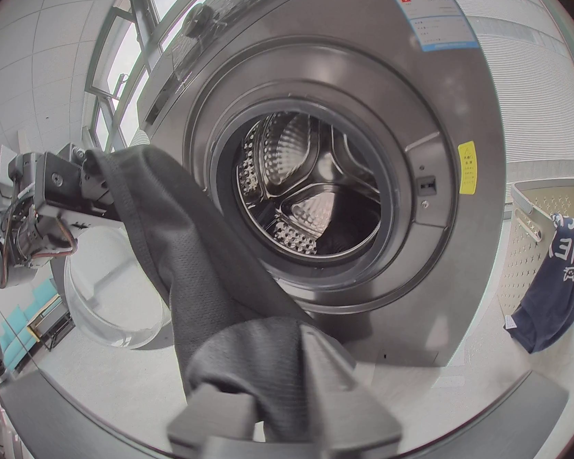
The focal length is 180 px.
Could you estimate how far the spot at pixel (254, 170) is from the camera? 584 mm
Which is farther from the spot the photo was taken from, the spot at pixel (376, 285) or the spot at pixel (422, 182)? The spot at pixel (376, 285)
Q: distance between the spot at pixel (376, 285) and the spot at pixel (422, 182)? 170 mm
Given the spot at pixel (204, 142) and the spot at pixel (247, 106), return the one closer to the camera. The spot at pixel (247, 106)
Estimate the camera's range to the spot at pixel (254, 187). 597 mm
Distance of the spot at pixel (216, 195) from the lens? 323 mm
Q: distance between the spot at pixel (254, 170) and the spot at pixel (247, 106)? 384 mm
